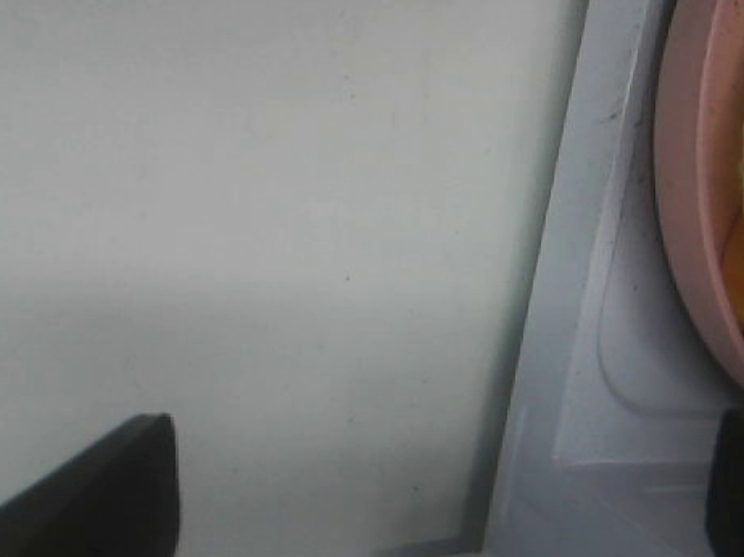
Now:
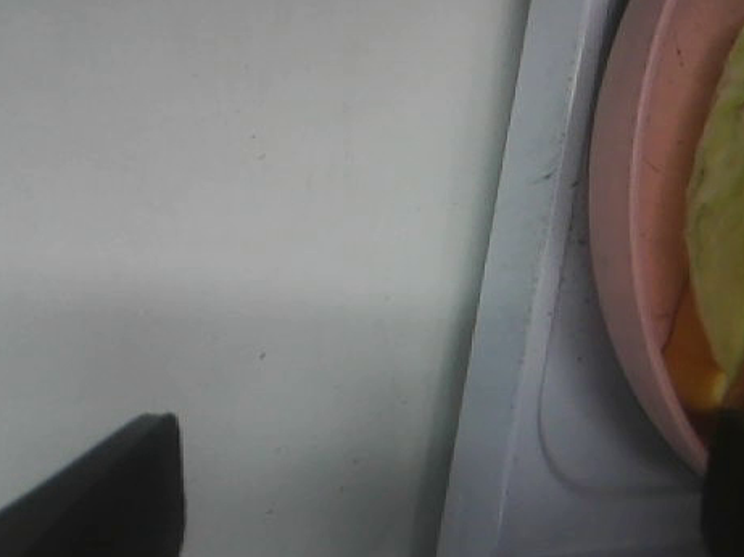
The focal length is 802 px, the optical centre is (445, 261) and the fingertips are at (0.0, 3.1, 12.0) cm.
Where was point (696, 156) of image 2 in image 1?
out of view
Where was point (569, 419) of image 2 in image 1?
[624, 342]
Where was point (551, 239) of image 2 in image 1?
[615, 174]
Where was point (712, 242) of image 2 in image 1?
out of view
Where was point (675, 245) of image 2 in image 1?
[729, 178]
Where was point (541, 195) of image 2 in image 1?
[607, 134]
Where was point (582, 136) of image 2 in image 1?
[646, 79]
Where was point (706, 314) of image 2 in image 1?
out of view
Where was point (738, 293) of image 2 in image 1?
out of view
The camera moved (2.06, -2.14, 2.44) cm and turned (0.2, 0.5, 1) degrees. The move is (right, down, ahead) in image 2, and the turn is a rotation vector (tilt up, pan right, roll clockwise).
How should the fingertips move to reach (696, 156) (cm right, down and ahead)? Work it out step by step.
Same point in image 1: out of view, so can't triangulate
Depth by eye ≈ 23.3 cm
Right of the camera = (x − centre x) × depth ÷ focal length = (696 − 445) × 23.3 ÷ 802 = 7.3 cm
Down from the camera = (y − centre y) × depth ÷ focal length = (156 − 261) × 23.3 ÷ 802 = -3.1 cm
From the fingertips = (right, down, depth) − fingertips = (7.3, -3.1, 23.3) − (0.0, 3.1, 12.0) = (7.3, -6.2, 11.3) cm
Between the fingers? no
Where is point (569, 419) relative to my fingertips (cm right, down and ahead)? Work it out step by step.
Same point in image 1: (624, 342)
Lens distortion: small
Corrected for the turn = (624, 342) rotated by (-0.2, -0.5, -1) degrees = (618, 342)
Shift in y = 342 − 419 = -77 px
Pixels from centre = 342 − 261 = 81 px
Depth = (focal length × move down − pixels from centre × move ahead) ÷ shift = (802 × (-2.14) − 81 × 2.44) ÷ (-77) = (-1716.28 − 197.64) ÷ (-77) = -1913.92 ÷ (-77) = 24.9 cm
Right of the camera = (x − centre x) × depth ÷ focal length = (569 − 445) × 24.9 ÷ 802 = 3.8 cm
Down from the camera = (y − centre y) × depth ÷ focal length = (419 − 261) × 24.9 ÷ 802 = 4.9 cm
From the fingertips = (right, down, depth) − fingertips = (3.8, 4.9, 24.9) − (0.0, 3.1, 12.0) = (3.8, 1.8, 12.9) cm
Between the fingers? no
